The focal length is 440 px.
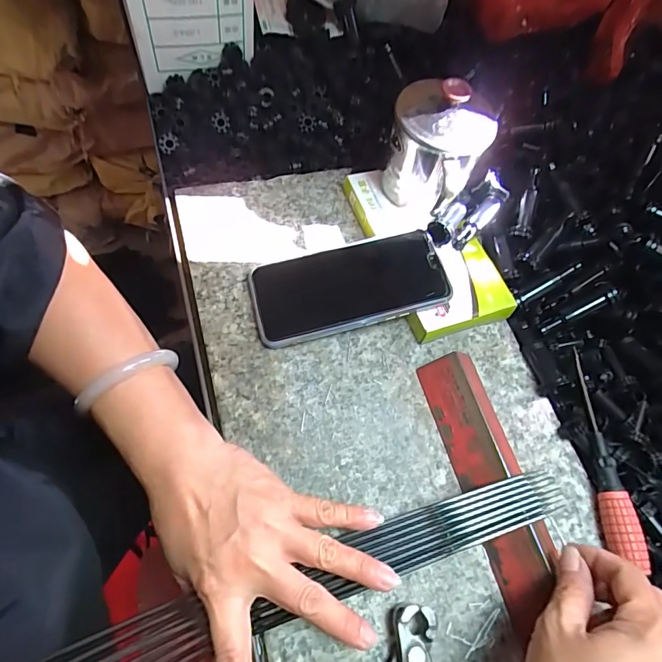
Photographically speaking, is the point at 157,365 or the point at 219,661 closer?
the point at 219,661

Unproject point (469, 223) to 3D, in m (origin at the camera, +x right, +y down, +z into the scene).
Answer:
(0.123, -0.095, 0.387)

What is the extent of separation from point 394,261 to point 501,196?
125 millimetres

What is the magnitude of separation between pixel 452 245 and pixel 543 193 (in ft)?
0.399

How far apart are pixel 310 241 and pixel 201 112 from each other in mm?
194

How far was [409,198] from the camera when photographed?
405 millimetres

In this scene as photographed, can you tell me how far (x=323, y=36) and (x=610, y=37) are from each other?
0.320 metres

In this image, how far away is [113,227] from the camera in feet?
4.348

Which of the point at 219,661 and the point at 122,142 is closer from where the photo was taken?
the point at 219,661

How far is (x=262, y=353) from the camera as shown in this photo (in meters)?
0.347

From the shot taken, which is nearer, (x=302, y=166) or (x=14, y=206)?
(x=14, y=206)

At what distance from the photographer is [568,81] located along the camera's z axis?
52.0 centimetres

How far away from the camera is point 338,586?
0.894 feet

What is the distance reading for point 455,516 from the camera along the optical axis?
29.1 cm

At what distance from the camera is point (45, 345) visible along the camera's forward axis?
27.8cm

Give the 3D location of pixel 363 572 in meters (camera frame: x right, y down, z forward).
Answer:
(0.020, 0.145, 0.264)

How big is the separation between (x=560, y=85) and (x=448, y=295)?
365mm

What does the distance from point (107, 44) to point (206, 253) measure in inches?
31.02

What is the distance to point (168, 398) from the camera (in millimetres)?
288

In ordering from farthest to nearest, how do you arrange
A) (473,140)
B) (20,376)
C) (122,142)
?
(122,142)
(20,376)
(473,140)

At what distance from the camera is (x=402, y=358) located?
363 millimetres

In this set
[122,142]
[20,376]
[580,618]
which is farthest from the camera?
[122,142]

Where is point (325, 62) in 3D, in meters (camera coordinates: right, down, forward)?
(-0.005, -0.287, 0.469)
